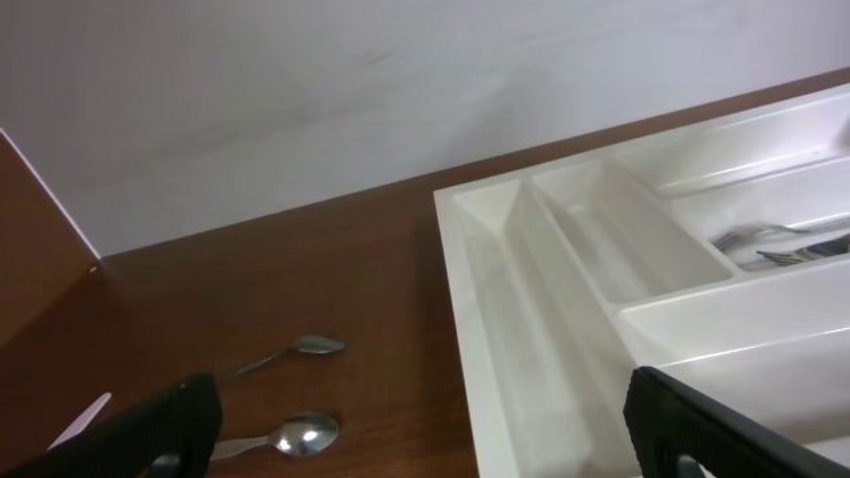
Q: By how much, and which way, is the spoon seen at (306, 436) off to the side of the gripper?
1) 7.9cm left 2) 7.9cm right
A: 1
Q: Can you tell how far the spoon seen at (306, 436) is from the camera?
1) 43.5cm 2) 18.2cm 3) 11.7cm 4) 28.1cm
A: 4
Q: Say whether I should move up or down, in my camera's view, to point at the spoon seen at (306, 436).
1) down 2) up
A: 1
